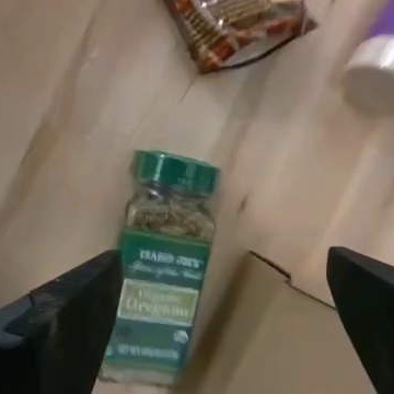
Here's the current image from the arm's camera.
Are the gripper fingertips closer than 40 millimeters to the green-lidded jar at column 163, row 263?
Nope.

